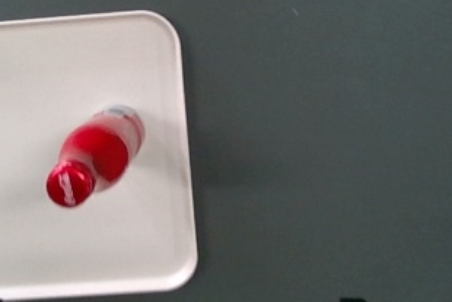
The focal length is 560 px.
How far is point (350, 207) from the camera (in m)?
0.543
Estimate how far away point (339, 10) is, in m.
0.516
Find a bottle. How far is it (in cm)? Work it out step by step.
Position in the image: (98, 152)
Edge pixels: (74, 130), (113, 182)
Size in the image = √((113 - 74)² + (182 - 130)²) = 65 px
Actual size ≈ 4.8 cm
Distance from the camera = focal length × actual size / size in the image = 560 × 4.8 / 65 = 41.4 cm
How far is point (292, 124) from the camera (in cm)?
53.1
